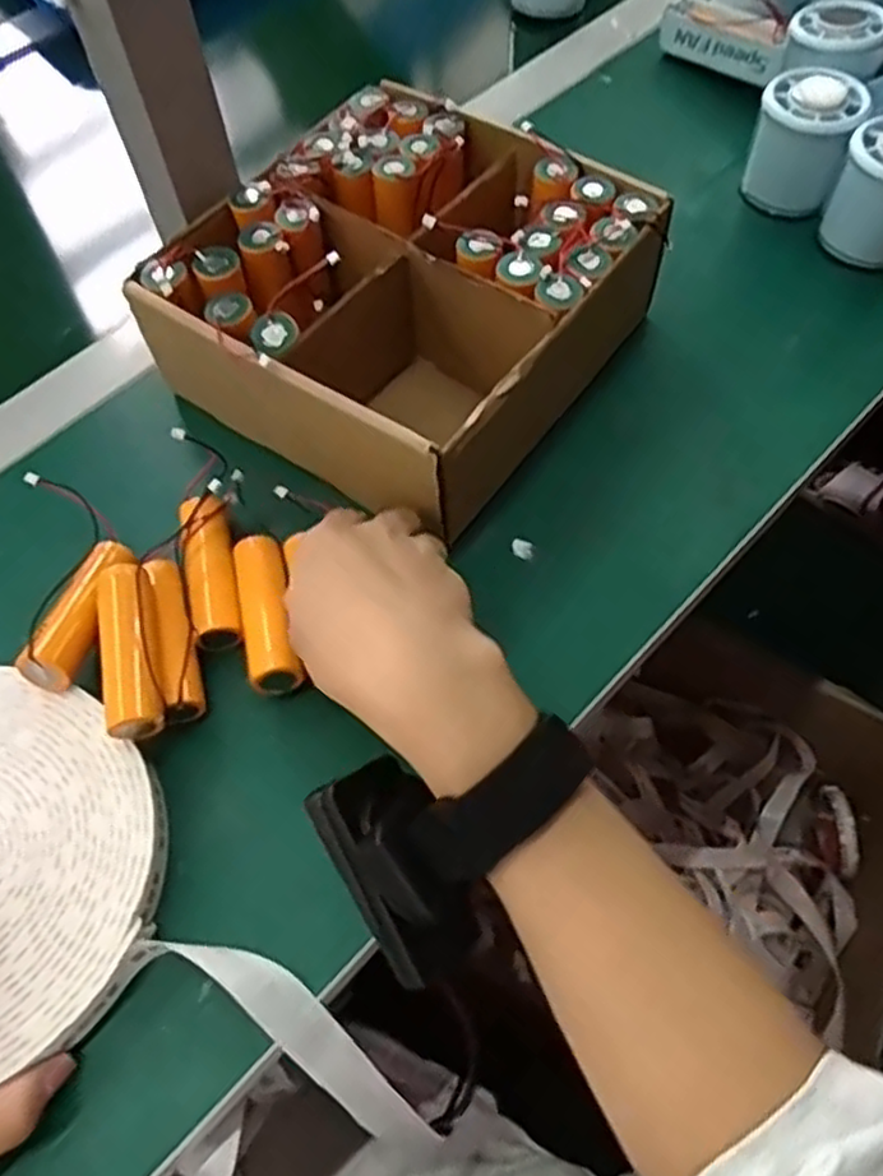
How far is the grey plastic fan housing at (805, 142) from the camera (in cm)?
48.8
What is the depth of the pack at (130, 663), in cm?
34.5
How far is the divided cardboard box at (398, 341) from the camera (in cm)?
42.8
